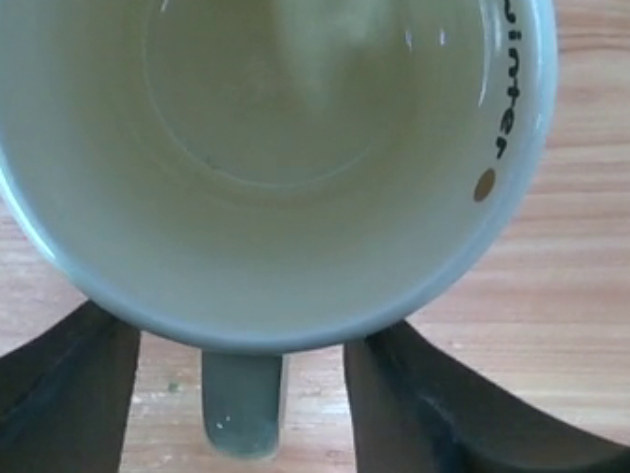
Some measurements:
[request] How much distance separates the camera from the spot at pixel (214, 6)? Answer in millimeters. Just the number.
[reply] 153
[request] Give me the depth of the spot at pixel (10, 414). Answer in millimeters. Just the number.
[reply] 80
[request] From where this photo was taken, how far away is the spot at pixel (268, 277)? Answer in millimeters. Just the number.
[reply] 120
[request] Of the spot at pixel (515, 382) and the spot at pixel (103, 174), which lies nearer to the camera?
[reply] spot at pixel (103, 174)
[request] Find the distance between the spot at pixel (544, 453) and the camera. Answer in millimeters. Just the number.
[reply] 69
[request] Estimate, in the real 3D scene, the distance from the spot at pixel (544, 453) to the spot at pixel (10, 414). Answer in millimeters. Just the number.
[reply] 56
